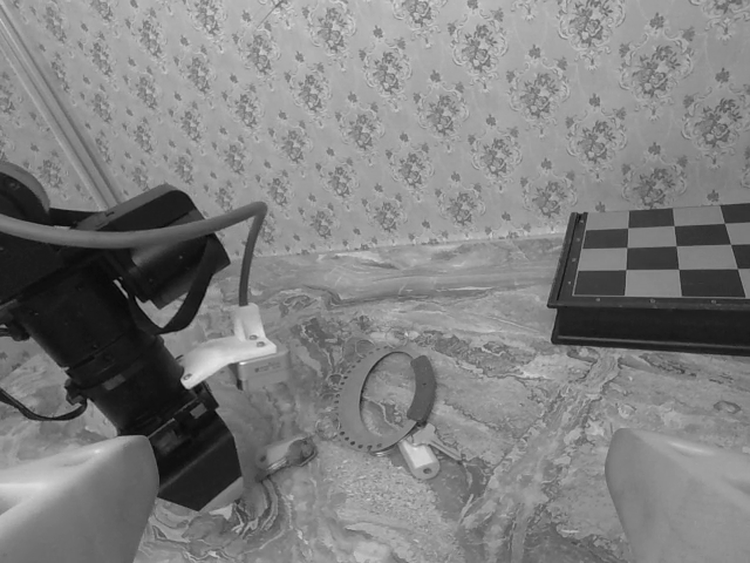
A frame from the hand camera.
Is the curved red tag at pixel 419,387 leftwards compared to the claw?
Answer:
no
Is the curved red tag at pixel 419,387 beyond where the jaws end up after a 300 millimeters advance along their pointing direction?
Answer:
no
